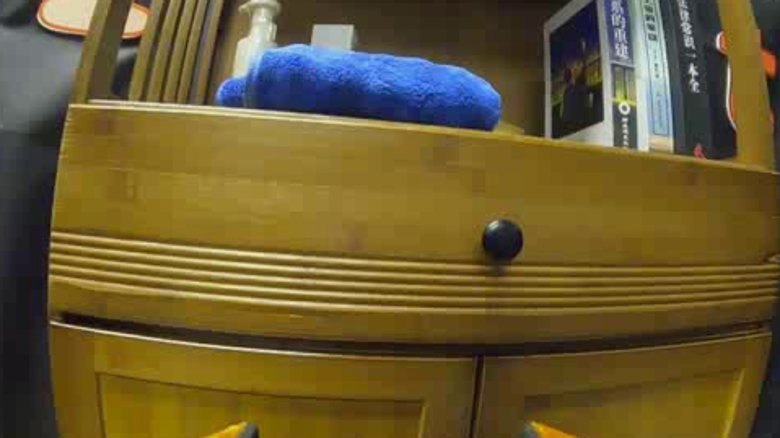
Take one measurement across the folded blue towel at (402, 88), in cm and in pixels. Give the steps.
True size ≈ 17.4 cm
Edges: (244, 74), (500, 98)
Size in the image = sqrt((500 - 244)^2 + (98 - 74)^2) = 257 px
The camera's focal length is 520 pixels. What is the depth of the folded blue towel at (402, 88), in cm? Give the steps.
Distance from the camera = focal length * true size / size in the image = 520 * 17.4 / 257 = 35.2 cm
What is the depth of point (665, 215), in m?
0.312
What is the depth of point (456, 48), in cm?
69.9
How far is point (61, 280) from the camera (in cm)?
25.6
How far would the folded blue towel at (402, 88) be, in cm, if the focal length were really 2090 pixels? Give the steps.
Distance from the camera = focal length * true size / size in the image = 2090 * 17.4 / 257 = 141.5 cm
